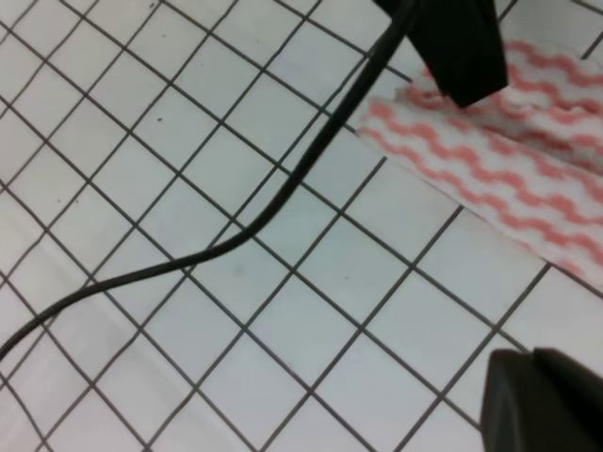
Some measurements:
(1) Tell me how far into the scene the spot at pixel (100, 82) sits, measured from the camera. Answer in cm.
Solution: Somewhere near 37.0 cm.
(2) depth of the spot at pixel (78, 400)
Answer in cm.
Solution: Roughly 31.9 cm from the viewpoint.
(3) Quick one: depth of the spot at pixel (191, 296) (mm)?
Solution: Estimated at 314 mm.
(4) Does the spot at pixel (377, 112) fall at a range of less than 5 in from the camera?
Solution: No.
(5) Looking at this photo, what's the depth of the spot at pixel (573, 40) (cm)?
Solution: About 28.8 cm.
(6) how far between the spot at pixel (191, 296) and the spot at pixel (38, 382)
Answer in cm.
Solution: Just about 10.4 cm.
